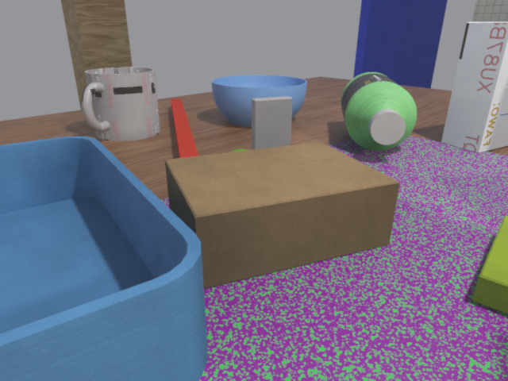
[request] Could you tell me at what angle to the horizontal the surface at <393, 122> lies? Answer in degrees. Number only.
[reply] 90
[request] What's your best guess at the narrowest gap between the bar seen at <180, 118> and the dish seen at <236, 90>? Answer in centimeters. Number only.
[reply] 4.1
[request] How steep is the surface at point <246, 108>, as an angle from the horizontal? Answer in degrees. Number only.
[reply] 73
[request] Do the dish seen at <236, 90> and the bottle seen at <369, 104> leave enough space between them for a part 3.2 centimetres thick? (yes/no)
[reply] yes
